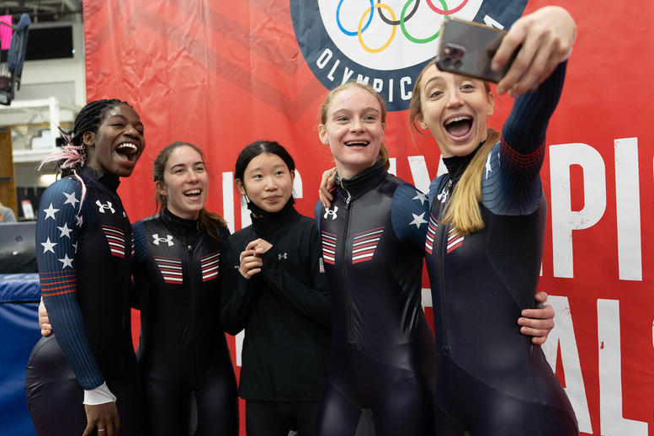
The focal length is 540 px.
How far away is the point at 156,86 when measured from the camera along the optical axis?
3083 millimetres

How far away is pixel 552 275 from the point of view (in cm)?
220

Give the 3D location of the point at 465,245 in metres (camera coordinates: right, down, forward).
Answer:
(0.38, 0.07, 1.48)

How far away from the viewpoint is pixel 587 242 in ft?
6.99

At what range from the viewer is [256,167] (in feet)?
6.75

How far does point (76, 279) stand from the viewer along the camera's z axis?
5.86ft

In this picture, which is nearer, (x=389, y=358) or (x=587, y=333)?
(x=389, y=358)

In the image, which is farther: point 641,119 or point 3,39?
point 3,39

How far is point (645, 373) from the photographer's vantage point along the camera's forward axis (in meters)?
2.05

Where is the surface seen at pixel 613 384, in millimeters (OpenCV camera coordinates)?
(1087, 632, 2117)

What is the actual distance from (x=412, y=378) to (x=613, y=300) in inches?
35.9

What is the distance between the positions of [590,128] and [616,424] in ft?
3.73

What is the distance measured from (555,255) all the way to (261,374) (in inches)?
49.1

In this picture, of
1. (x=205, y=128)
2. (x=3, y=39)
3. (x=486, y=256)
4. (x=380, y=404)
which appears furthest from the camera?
(x=3, y=39)

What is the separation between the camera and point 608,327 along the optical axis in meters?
2.11

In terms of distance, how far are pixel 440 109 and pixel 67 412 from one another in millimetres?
1551

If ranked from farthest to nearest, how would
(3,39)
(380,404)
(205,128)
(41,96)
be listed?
(41,96) > (3,39) > (205,128) > (380,404)

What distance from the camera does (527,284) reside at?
1.48 meters

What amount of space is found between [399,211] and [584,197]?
2.75 feet

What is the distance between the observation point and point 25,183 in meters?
14.6

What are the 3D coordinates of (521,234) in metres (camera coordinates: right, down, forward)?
(0.51, 0.04, 1.43)

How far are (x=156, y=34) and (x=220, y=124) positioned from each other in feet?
2.27

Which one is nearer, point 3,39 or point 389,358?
point 389,358
